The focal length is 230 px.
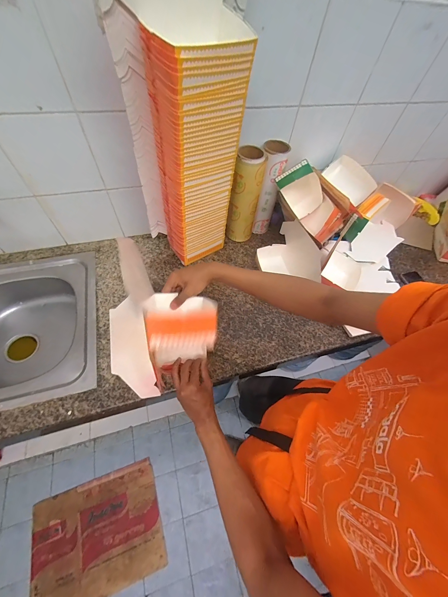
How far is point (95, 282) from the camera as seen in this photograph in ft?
2.645

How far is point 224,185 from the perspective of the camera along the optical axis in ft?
2.262

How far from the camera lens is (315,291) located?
454 mm

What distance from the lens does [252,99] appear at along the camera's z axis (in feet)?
3.070

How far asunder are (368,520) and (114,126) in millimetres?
846

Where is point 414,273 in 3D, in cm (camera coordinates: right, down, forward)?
(76.2, -10.0, 93.3)

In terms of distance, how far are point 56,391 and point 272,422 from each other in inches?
22.19

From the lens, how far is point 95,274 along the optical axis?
2.703 ft

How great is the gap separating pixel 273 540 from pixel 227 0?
0.929m

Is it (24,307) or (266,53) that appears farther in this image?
(24,307)

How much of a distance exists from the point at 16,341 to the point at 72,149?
2.206 ft

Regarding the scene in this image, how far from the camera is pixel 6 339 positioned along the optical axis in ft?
2.669

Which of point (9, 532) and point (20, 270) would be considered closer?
point (20, 270)

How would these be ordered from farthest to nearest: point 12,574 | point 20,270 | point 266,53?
point 12,574 > point 20,270 > point 266,53

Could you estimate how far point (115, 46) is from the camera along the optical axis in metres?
0.418

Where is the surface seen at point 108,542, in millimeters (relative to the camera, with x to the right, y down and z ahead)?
(-542, 1142, 1069)

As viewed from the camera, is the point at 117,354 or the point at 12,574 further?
the point at 12,574

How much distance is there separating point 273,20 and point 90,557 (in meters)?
2.070

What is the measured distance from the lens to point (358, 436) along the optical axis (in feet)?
1.058

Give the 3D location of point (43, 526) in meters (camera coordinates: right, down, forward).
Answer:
(-0.857, 1.085, 1.089)

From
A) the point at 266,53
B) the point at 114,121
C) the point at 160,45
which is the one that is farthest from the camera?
the point at 266,53

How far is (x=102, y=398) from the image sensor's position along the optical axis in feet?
2.011

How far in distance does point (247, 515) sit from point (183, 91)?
730mm
